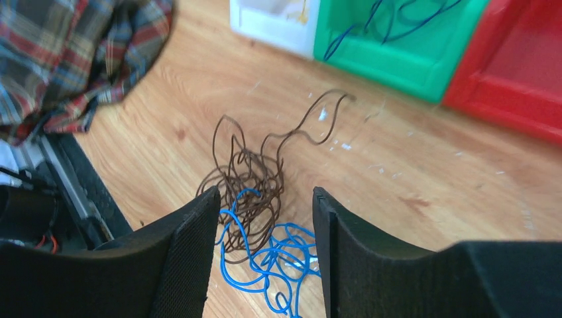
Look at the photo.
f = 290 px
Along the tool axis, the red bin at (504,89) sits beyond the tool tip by 7.2 centimeters.
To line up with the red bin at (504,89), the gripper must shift right.
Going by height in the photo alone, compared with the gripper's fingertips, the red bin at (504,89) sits higher.
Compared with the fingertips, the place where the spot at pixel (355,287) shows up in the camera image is lower.
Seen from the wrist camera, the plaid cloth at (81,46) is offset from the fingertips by 26.0 centimeters left.
